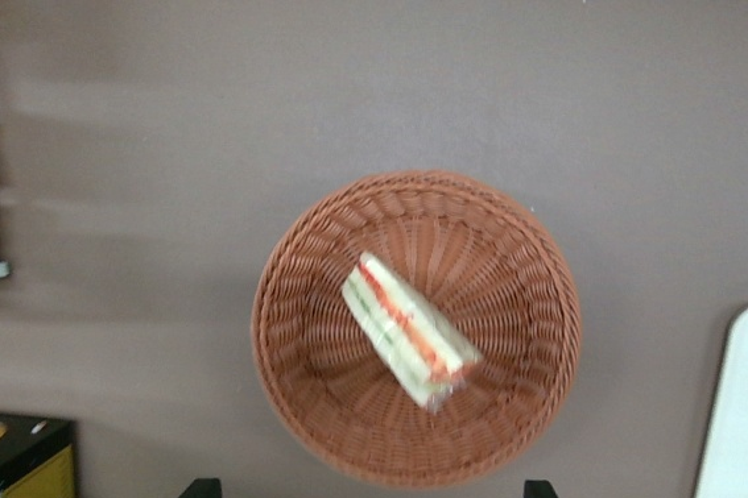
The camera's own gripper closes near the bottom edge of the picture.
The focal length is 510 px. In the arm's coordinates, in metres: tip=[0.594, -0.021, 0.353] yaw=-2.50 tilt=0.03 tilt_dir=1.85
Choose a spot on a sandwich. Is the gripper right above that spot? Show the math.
Sandwich: pixel (409, 330)
Where the gripper would land: (401, 326)
Offset right in the picture ≈ 0.007 m
Offset up in the picture ≈ -0.003 m
Picture right, in the arm's axes = (cos(yaw), sin(yaw)) = (cos(-2.50), sin(-2.50)) = (-0.801, -0.598)
Picture up, in the arm's axes = (-sin(yaw), cos(yaw)) = (0.598, -0.801)
Move = offset right × picture right + offset up × picture up = 0.007 × (-0.801, -0.598) + (-0.003) × (0.598, -0.801) = (-0.007, -0.002) m
Goal = tip + move = (0.594, -0.021) + (-0.007, -0.002) = (0.587, -0.023) m
Length of the move = √((-0.007)² + (-0.002)²) = 0.007 m
Lined up (within 0.02 m)? 0.007 < 0.02, so yes
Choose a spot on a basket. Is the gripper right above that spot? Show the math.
Basket: pixel (306, 395)
Where the gripper would land: (401, 326)
Offset right in the picture ≈ -0.095 m
Offset up in the picture ≈ -0.082 m
Picture right, in the arm's axes = (cos(yaw), sin(yaw)) = (cos(-2.50), sin(-2.50)) = (-0.801, -0.598)
Picture up, in the arm's axes = (-sin(yaw), cos(yaw)) = (0.598, -0.801)
Move = offset right × picture right + offset up × picture up = -0.095 × (-0.801, -0.598) + (-0.082) × (0.598, -0.801) = (0.027, 0.122) m
Goal = tip + move = (0.594, -0.021) + (0.027, 0.122) = (0.621, 0.101) m
Length of the move = √(0.027² + 0.122²) = 0.125 m
Lined up (within 0.02 m)? 0.125 ≥ 0.02, so no
